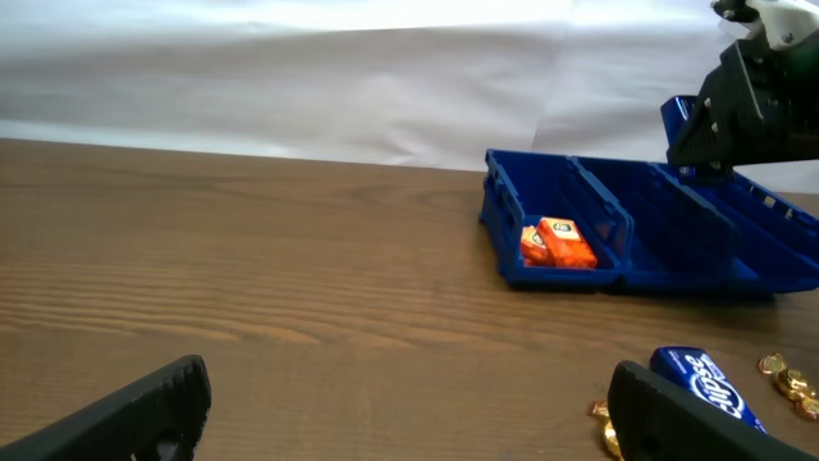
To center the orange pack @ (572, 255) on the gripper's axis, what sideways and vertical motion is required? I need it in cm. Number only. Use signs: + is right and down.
14.0, 11.4
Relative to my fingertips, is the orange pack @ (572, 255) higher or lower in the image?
Higher.
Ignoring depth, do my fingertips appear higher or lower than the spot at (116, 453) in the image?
Higher.
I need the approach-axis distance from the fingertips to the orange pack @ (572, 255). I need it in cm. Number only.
26.7
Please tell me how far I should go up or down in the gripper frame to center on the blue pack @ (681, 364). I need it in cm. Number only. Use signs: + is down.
14.0
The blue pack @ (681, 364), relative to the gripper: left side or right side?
right
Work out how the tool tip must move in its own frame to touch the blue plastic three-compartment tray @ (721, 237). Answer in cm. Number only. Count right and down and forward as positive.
27.5, 9.8, 28.1
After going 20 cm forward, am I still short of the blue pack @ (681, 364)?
Nope.
